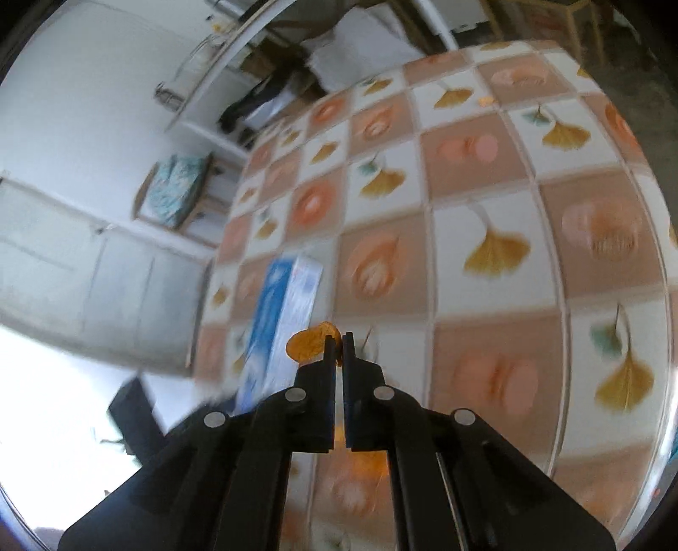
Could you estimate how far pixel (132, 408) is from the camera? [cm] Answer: 14.3 cm, roughly.
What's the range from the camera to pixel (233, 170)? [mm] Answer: Pixel (233, 170) sits about 1357 mm away.
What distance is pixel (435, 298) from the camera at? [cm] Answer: It's roughly 18.2 cm from the lens.
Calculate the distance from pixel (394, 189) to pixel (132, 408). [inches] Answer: Looks like 12.1 in.
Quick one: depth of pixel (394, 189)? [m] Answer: Pixel (394, 189) sits about 0.237 m away.
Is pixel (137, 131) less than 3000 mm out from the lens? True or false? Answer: True.
